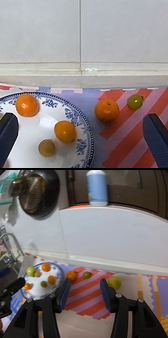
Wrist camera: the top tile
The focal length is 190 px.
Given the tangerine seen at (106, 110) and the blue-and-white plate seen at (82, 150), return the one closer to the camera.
The blue-and-white plate.
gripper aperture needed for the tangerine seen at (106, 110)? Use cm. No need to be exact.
4 cm.
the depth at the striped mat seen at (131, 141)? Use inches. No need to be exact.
11 in.
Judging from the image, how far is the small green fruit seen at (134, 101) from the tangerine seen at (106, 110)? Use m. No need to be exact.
0.06 m.
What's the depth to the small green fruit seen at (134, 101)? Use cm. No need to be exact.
32 cm.
